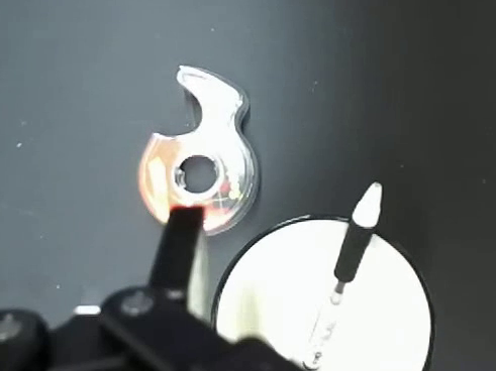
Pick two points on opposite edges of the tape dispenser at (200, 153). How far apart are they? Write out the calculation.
Physical size ≈ 6.3 cm
Edge pixels: (154, 134), (258, 178)
Size in the image = sqrt((258 - 154)^2 + (178 - 134)^2) = 113 px
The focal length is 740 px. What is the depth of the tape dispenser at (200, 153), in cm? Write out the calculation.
Depth = focal length * physical size / size in the image = 740 * 6.3 / 113 = 41.3 cm
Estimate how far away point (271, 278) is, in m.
0.330
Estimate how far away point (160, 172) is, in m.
0.409
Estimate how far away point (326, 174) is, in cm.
41.9
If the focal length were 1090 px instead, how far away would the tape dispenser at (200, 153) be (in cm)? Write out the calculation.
Depth = focal length * physical size / size in the image = 1090 * 6.3 / 113 = 60.8 cm
